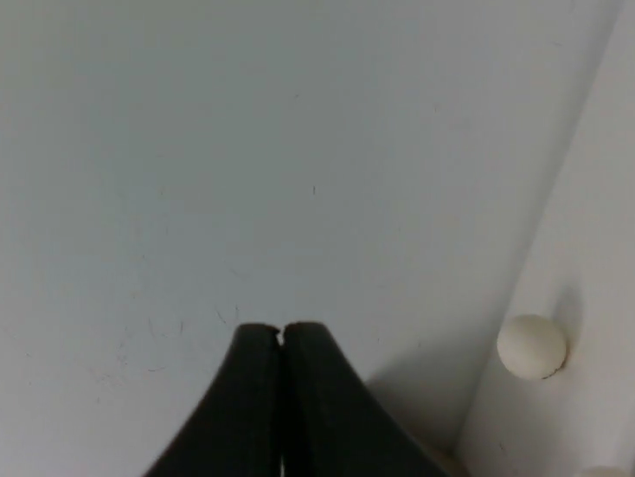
From the lens, the table tennis ball at (529, 339) is about 487 mm away.
A grasp on the table tennis ball at (529, 339) requires a jaw opening of about 42 mm.
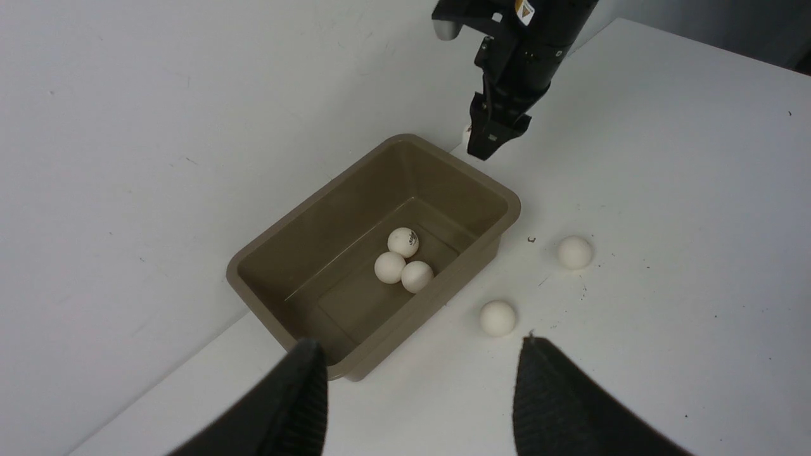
From the lens, the table tennis ball at (389, 263) is about 695 mm away.
A grasp on the plain off-white ball at (575, 252) requires a jaw opening of about 39 mm.
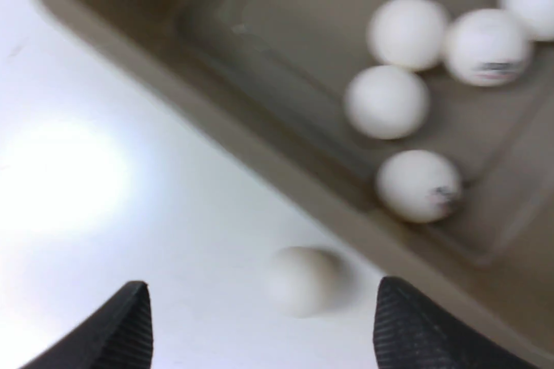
From the lens, the plain off-white ball at (303, 274) is about 248 mm away.
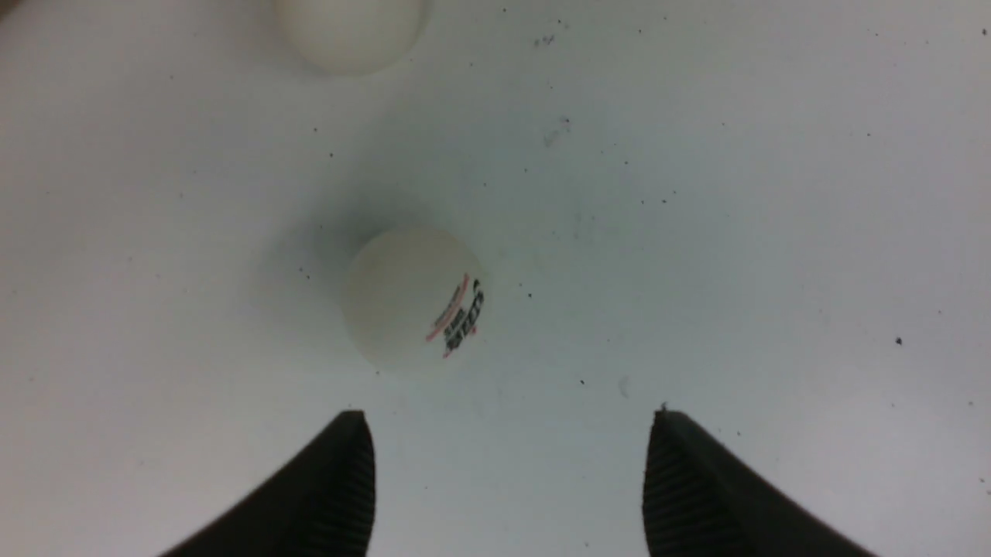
From the lens, the table tennis ball at (414, 285) is about 206 mm away.
